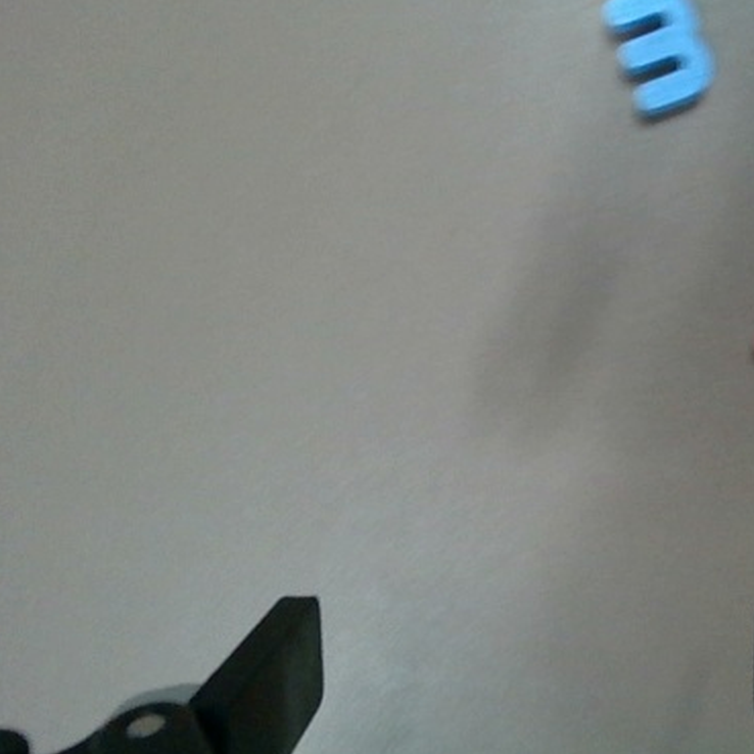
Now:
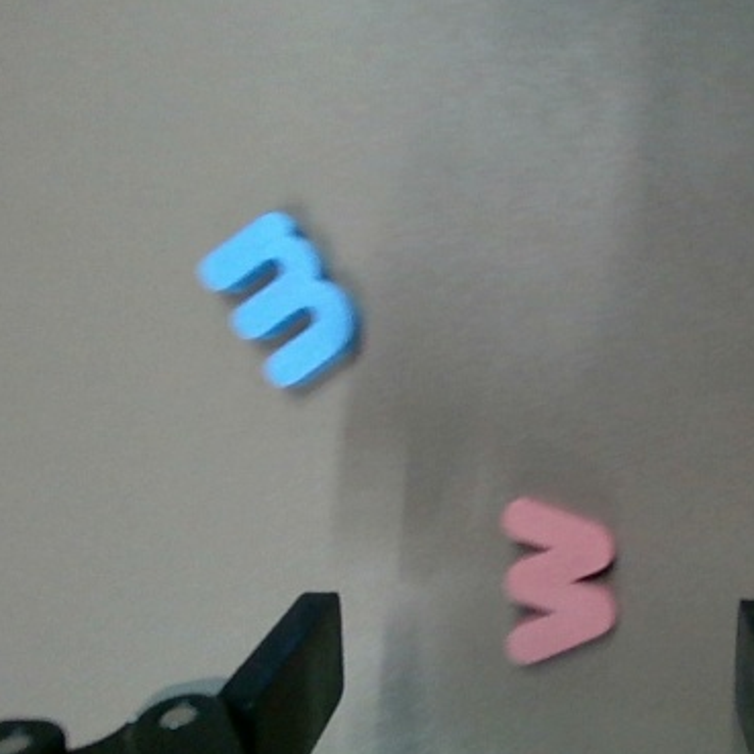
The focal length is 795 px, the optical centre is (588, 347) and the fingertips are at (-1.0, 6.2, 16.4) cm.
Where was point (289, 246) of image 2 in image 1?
[680, 5]
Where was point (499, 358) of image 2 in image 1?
out of view
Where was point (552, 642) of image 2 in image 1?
out of view
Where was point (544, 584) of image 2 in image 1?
out of view
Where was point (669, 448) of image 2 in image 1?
out of view
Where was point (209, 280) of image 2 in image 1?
[609, 16]
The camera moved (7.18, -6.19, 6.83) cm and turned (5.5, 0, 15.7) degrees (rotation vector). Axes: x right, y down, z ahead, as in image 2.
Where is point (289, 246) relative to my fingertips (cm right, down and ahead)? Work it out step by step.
In image 1: (680, 5)
Lens distortion: small
With the camera's turn undone = (680, 5) rotated by (-5.5, 0, -15.7) degrees = (594, 80)
Shift in x = 594 - 289 = 305 px
Pixels from centre = 594 - 588 = 6 px
Depth = (focal length * move right - pixels from centre * move ahead) / shift = (795 * 7.18 - 6 * 6.83) / 305 = (5708.1 - 40.98) / 305 = 5667.12 / 305 = 18.6 cm
Right of the camera = (x - centre x) * depth / focal length = (289 - 588) * 18.6 / 795 = -7.0 cm
Down from the camera = (y - centre y) * depth / focal length = (246 - 347) * 18.6 / 795 = -2.4 cm
Offset = (right, down, depth) - fingertips = (-7.0, -2.4, 18.6) - (-1.0, 6.2, 16.4) = (-6.0, -8.6, 2.2) cm
Would closing now pinch that exact spot? no
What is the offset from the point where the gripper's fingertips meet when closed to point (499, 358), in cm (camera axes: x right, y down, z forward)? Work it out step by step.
In image 1: out of view, so can't triangulate
Depth by eye ~ 18.6 cm
Right of the camera = (x - centre x) * depth / focal length = (499 - 588) * 18.6 / 795 = -2.1 cm
Down from the camera = (y - centre y) * depth / focal length = (358 - 347) * 18.6 / 795 = 0.3 cm
Offset = (right, down, depth) - fingertips = (-2.1, 0.3, 18.6) - (-1.0, 6.2, 16.4) = (-1.1, -5.9, 2.2) cm
Would closing now pinch that exact spot? no
